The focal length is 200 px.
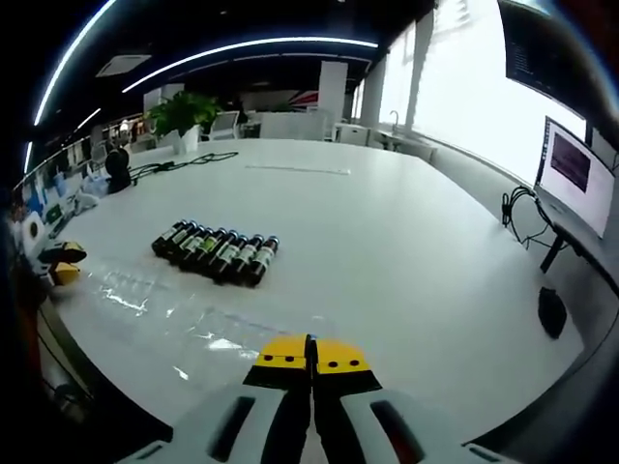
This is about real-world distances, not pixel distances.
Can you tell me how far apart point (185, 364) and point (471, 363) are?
0.253 metres

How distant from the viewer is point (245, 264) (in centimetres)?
20.1

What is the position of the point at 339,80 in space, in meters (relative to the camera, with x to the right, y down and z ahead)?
(0.532, -3.977, 4.023)

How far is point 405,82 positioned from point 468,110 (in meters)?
1.766

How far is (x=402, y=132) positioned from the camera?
2.254m

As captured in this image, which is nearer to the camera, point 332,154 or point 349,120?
point 332,154

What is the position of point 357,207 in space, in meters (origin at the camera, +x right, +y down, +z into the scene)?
(0.070, -0.056, 0.365)

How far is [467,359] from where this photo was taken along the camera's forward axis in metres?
0.130

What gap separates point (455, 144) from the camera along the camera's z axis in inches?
47.76

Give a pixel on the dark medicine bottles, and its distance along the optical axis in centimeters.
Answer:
[217,254], 20.7 centimeters

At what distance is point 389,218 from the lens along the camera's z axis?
0.339m

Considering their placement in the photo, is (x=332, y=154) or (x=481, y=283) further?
(x=332, y=154)

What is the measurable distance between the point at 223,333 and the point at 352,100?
20.874ft

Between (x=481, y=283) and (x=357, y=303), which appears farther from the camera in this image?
(x=481, y=283)

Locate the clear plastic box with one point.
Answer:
(145, 300)

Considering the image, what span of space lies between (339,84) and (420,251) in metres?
5.459

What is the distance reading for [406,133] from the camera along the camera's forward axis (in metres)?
2.140

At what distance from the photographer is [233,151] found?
0.741 m

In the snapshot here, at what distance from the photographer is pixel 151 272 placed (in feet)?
0.616
